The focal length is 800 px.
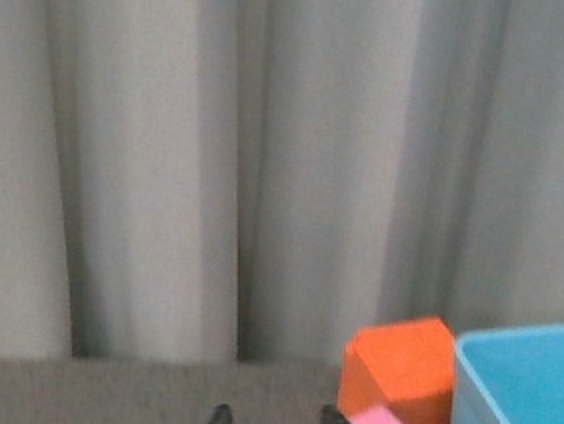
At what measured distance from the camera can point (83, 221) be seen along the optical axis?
0.504 metres

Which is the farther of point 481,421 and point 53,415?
point 53,415

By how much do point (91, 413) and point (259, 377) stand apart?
11.1cm

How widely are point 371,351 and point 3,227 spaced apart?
8.89 inches

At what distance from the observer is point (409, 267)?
52.8 centimetres

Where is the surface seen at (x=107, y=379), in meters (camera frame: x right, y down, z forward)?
(-0.112, 0.107, 0.498)

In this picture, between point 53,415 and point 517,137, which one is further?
point 517,137

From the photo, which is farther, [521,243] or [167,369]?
[521,243]

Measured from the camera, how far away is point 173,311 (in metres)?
0.509

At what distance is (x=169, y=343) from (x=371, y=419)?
0.182 m

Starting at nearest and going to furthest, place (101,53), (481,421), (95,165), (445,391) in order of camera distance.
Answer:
(481,421)
(445,391)
(101,53)
(95,165)

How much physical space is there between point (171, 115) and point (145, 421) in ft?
0.597

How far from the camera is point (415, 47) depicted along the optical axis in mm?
441

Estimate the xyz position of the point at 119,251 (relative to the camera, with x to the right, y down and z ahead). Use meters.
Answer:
(-0.105, 0.025, 0.504)

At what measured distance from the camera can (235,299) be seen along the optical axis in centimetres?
51.9

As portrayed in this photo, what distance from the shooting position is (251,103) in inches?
18.66

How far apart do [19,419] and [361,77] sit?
0.930 ft

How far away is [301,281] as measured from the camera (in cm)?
54.4

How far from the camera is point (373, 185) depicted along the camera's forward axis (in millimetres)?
485

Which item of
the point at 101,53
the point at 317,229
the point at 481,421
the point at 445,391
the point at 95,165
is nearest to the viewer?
the point at 481,421

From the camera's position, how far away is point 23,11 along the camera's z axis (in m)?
0.417

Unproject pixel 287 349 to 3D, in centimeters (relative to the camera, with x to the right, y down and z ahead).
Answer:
(0.3, 9.8, 56.8)

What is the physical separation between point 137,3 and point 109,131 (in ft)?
0.272
